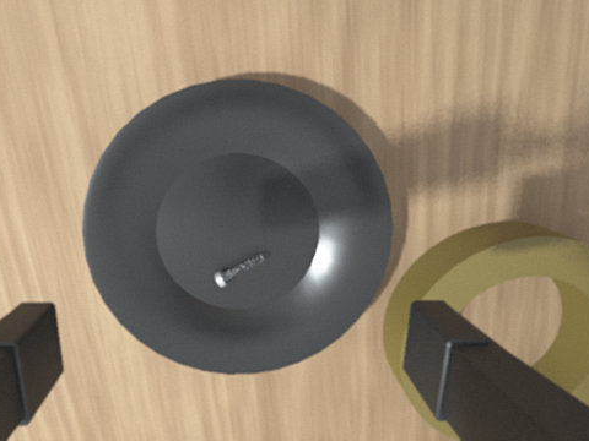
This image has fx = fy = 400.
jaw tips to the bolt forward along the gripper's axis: 0.081 meters.
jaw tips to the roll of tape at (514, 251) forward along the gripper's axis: 0.065 meters.
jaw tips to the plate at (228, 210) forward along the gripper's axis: 0.086 meters.
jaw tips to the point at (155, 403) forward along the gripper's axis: 0.091 meters.
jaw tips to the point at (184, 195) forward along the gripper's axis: 0.086 meters.
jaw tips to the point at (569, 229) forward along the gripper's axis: 0.089 meters.
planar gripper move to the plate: Left: 0.003 meters, up: 0.015 meters.
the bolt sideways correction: Right: 0.001 meters.
